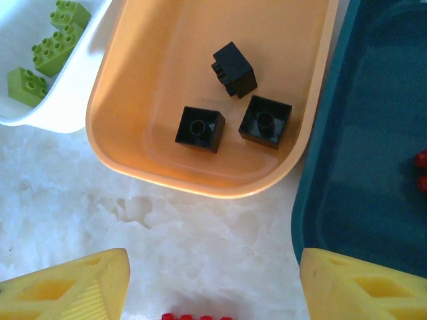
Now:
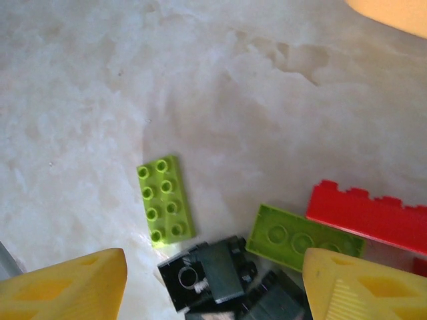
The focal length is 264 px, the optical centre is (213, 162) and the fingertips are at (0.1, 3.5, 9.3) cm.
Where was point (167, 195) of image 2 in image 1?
out of view
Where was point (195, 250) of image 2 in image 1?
out of view
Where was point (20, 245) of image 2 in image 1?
out of view
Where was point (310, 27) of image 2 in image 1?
[135, 181]
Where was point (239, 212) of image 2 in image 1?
out of view
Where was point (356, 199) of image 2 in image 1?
out of view
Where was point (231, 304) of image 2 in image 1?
out of view
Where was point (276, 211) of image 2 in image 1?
out of view
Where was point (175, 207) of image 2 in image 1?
out of view
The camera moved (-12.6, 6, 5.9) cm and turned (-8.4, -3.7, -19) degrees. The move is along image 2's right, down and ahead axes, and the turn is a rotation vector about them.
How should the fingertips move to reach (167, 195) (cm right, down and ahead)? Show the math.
Match in image 1: out of view, so can't triangulate
Estimated depth ≈ 19.3 cm
Right of the camera = (x - centre x) × depth / focal length = (167 - 213) × 19.3 / 264 = -3.4 cm
Down from the camera = (y - centre y) × depth / focal length = (195 - 162) × 19.3 / 264 = 2.4 cm
From the fingertips = (right, down, depth) - fingertips = (-3.4, 2.4, 19.3) - (0.1, 3.5, 9.3) = (-3.5, -1.1, 10.0) cm
Between the fingers? no
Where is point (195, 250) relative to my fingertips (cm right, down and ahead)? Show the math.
Match in image 1: out of view, so can't triangulate
Estimated depth ≈ 16.4 cm
Right of the camera = (x - centre x) × depth / focal length = (195 - 213) × 16.4 / 264 = -1.1 cm
Down from the camera = (y - centre y) × depth / focal length = (250 - 162) × 16.4 / 264 = 5.5 cm
From the fingertips = (right, down, depth) - fingertips = (-1.1, 5.5, 16.4) - (0.1, 3.5, 9.3) = (-1.2, 2.0, 7.1) cm
Between the fingers? no
